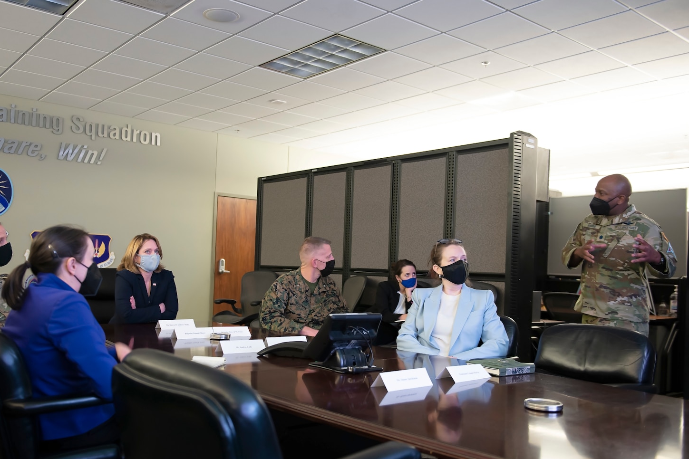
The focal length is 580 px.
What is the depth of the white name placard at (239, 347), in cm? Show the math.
Endpoints: (221, 347), (265, 345)
Real size ~ 18.0 cm
Size in the image = sqrt((265 - 221)**2 + (347 - 345)**2) = 44 px
Depth = focal length * real size / size in the image = 580 * 18.0 / 44 = 237.3 cm
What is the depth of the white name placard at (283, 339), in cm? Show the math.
Endpoints: (264, 342), (306, 337)
Real size ~ 18.3 cm
Size in the image = sqrt((306 - 264)**2 + (342 - 337)**2) = 42 px
Depth = focal length * real size / size in the image = 580 * 18.3 / 42 = 252.7 cm
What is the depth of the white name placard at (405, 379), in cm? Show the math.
Endpoints: (371, 384), (429, 377)
Real size ~ 17.4 cm
Size in the image = sqrt((429 - 371)**2 + (384 - 377)**2) = 58 px
Depth = focal length * real size / size in the image = 580 * 17.4 / 58 = 174.0 cm
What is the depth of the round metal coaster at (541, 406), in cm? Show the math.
Endpoints: (523, 402), (563, 408)
Real size ~ 10.3 cm
Size in the image = sqrt((563 - 523)**2 + (408 - 402)**2) = 40 px
Depth = focal length * real size / size in the image = 580 * 10.3 / 40 = 149.3 cm
